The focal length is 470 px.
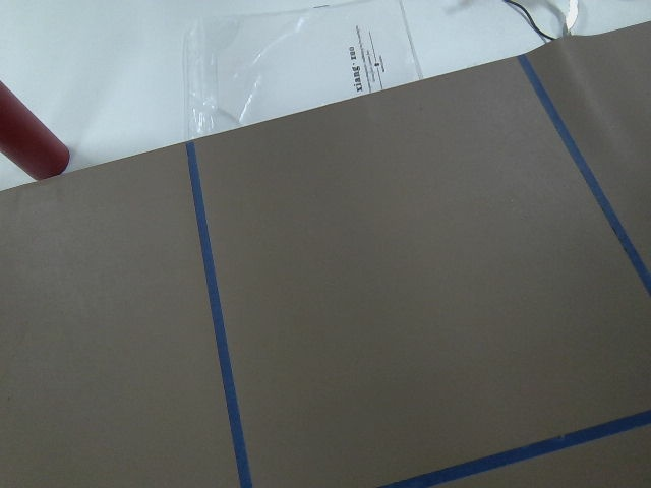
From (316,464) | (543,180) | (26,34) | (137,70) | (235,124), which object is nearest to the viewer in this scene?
(316,464)

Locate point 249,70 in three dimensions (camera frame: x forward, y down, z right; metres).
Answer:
(0.714, -0.266, -0.115)

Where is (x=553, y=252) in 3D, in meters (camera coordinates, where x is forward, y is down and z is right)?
(0.461, 0.006, 0.222)

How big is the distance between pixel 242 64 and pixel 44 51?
0.333m

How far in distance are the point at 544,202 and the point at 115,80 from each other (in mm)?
630

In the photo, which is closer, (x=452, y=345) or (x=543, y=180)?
(x=452, y=345)

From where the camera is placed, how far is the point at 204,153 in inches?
21.20

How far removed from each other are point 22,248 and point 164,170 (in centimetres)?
17.2

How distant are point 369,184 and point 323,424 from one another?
246 mm

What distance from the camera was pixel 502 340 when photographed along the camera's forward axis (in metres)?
0.433

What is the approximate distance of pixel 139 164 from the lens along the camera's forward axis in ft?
1.770

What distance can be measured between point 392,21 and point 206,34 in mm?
292

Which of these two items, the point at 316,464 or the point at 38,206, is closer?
the point at 316,464

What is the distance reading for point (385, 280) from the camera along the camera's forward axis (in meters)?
0.465

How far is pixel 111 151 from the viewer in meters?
0.665

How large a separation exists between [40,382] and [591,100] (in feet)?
2.116

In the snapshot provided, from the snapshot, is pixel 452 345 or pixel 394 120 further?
pixel 394 120

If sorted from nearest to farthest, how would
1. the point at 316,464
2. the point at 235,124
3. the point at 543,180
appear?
the point at 316,464, the point at 543,180, the point at 235,124

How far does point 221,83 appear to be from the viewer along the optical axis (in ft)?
2.317

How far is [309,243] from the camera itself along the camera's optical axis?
0.486m

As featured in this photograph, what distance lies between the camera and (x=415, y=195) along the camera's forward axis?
0.497 meters

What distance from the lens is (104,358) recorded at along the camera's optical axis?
18.01 inches

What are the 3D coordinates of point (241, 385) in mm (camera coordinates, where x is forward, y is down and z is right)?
(437, 128, -78)
